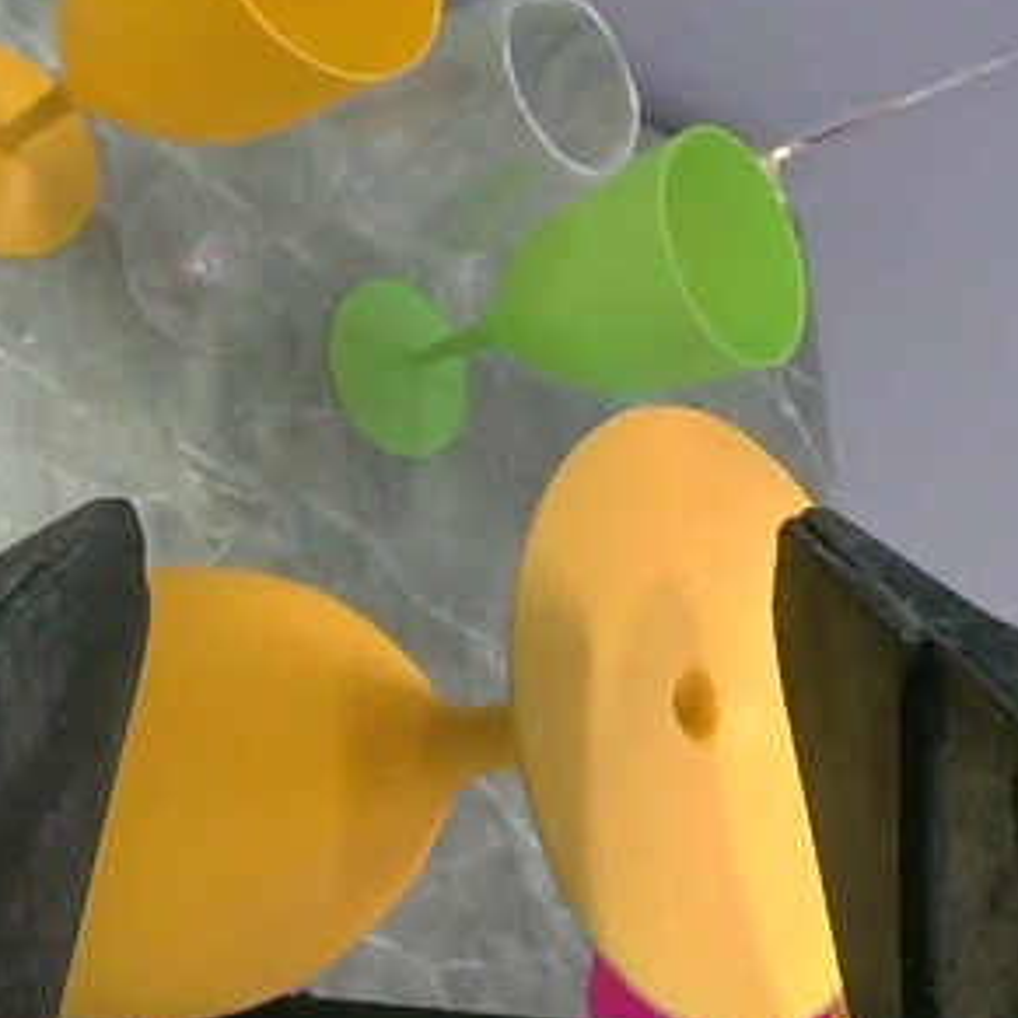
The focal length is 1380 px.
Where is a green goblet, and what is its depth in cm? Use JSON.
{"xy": [662, 281], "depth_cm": 42.6}
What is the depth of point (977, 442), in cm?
75.2
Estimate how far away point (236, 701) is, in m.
0.208
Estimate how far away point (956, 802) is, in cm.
8.8
